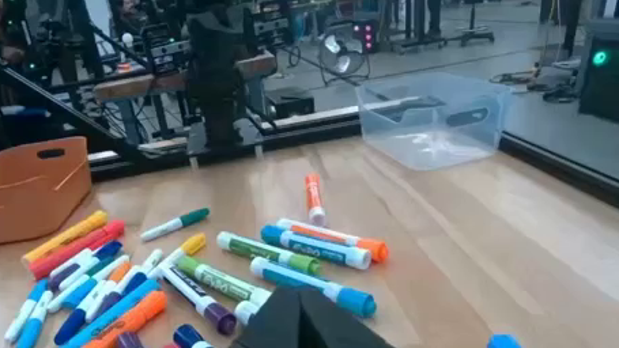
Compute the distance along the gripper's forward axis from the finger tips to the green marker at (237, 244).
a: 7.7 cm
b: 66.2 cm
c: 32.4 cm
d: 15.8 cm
c

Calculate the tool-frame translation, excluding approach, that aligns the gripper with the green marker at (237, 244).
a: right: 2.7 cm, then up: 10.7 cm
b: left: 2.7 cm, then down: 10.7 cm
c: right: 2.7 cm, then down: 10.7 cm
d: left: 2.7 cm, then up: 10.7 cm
b

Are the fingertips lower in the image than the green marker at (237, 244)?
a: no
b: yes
b

